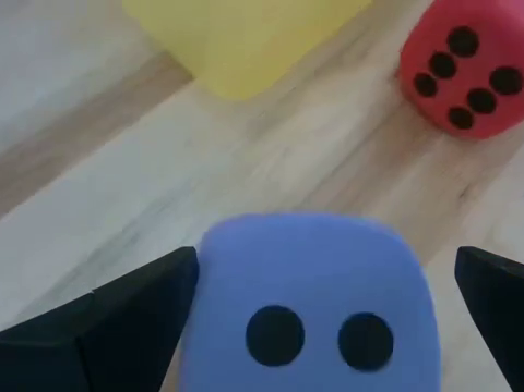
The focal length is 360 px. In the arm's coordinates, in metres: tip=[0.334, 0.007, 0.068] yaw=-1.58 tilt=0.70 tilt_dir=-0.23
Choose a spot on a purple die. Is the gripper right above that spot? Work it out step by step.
Purple die: at (308, 300)
Going straight down, the gripper lands at: (323, 266)
Offset right in the picture ≈ -0.006 m
Offset up in the picture ≈ -0.011 m
Picture right, in the arm's axes = (cos(yaw), sin(yaw)) = (cos(-1.58), sin(-1.58)) = (-0.009, -1.000)
Picture up, in the arm's axes = (-sin(yaw), cos(yaw)) = (1.000, -0.009)
Move = offset right × picture right + offset up × picture up = -0.006 × (-0.009, -1.000) + (-0.011) × (1.000, -0.009) = (-0.011, 0.006) m
New position = tip + move = (0.334, 0.007) + (-0.011, 0.006) = (0.323, 0.013) m
Length of the move = √((-0.011)² + 0.006²) = 0.013 m
Lined up (within 0.02 m)? 0.013 < 0.02, so yes
